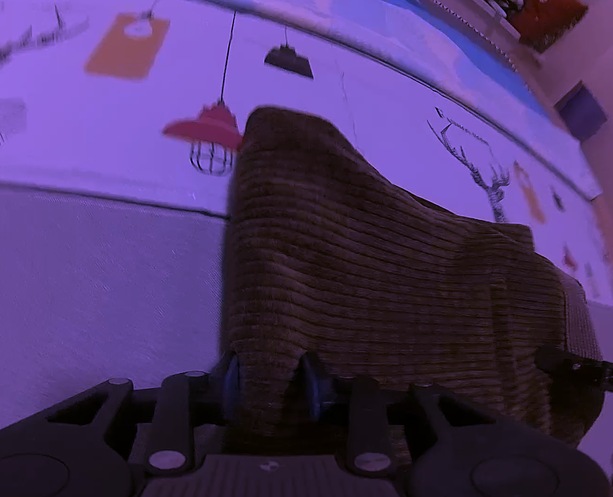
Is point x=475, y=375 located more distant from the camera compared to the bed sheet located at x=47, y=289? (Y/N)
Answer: Y
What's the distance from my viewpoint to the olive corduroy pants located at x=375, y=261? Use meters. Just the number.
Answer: 0.198
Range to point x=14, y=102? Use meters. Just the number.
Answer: 0.190
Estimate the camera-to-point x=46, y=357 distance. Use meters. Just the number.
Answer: 0.142
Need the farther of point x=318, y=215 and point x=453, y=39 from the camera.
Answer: point x=453, y=39
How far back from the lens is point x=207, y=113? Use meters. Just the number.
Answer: 0.271
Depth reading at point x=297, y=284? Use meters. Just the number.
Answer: 0.173
